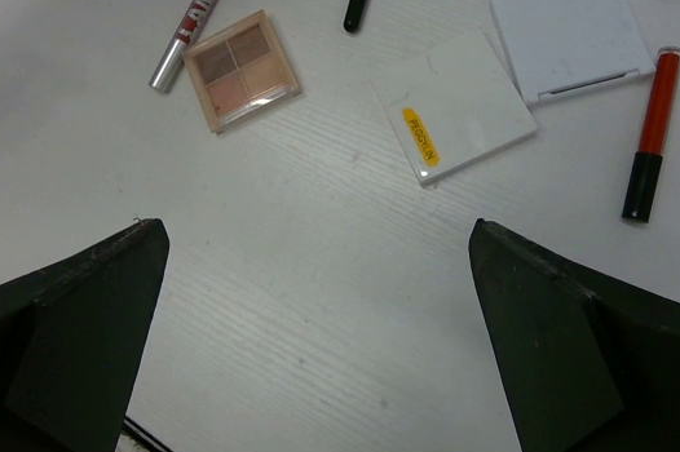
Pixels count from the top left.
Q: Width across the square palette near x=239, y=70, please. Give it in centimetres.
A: Roughly 6.7 centimetres
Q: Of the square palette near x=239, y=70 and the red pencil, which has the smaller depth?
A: The red pencil
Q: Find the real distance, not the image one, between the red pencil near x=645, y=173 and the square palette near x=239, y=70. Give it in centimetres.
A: Roughly 25.6 centimetres
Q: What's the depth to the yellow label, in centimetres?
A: Roughly 31.1 centimetres
